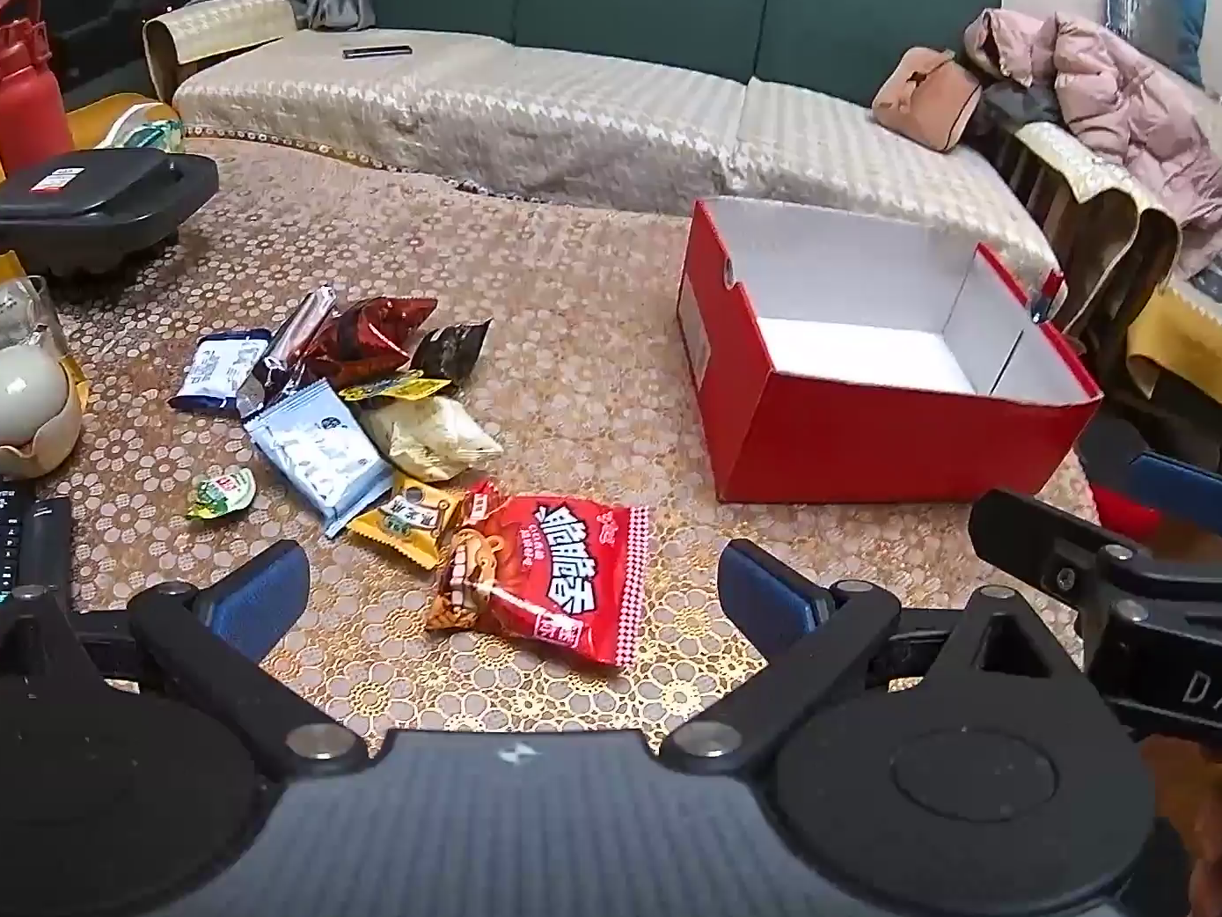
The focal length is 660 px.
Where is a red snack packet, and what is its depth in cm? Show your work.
Pixel: (544, 567)
Endpoints: (447, 549), (642, 590)
Size in pixels = √((642 − 447)² + (590 − 549)²) = 199 px
True size ≈ 10.4 cm
Distance = focal length × true size ÷ size in pixels = 660 × 10.4 ÷ 199 = 34.5 cm
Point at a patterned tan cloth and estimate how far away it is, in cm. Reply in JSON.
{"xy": [582, 388], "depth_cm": 47.5}
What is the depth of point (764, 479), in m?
0.380
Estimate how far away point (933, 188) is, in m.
0.992
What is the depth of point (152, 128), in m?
0.700
